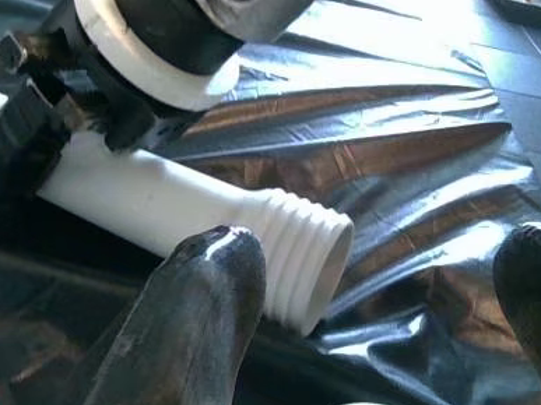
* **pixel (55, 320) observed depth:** 194 mm.
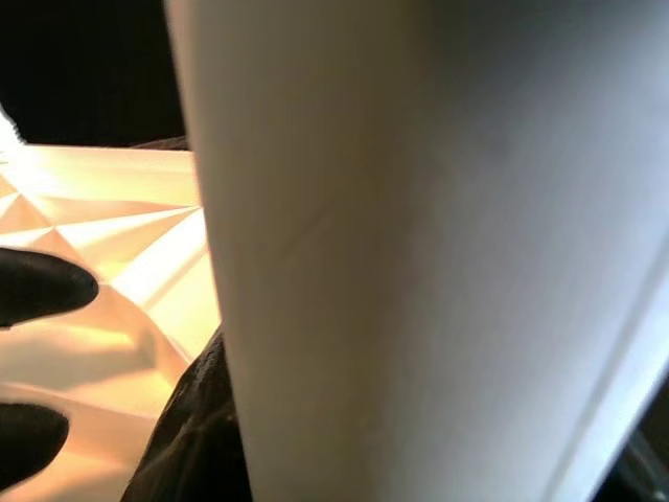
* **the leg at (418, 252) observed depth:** 52 mm.
